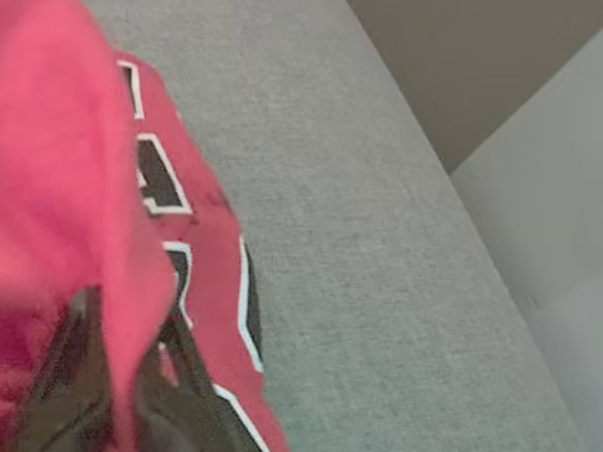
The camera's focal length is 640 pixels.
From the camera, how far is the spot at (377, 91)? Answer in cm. 28.3 centimeters from the camera.
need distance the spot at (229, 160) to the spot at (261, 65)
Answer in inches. About 2.3 inches.
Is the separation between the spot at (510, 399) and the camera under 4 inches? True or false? false
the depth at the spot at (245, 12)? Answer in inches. I'd say 10.9 inches.
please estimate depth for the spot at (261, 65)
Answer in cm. Around 25.8 centimeters.
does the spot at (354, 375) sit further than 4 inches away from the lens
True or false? true
